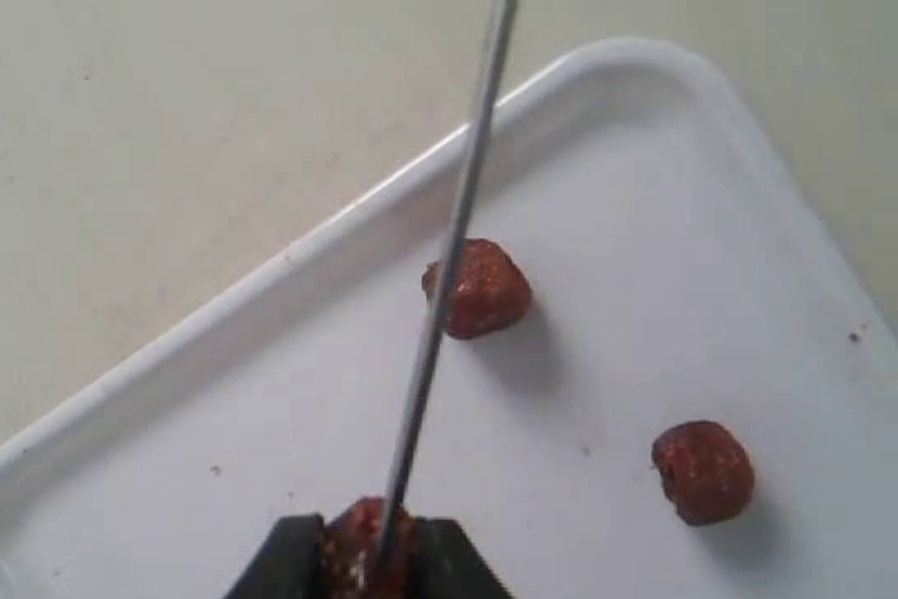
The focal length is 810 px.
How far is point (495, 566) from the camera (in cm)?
23.1
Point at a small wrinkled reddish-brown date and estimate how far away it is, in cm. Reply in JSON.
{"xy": [702, 462], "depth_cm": 19.7}
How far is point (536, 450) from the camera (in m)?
0.224
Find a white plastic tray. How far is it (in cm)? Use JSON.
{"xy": [697, 293], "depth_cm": 21.0}
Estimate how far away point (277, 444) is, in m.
0.241
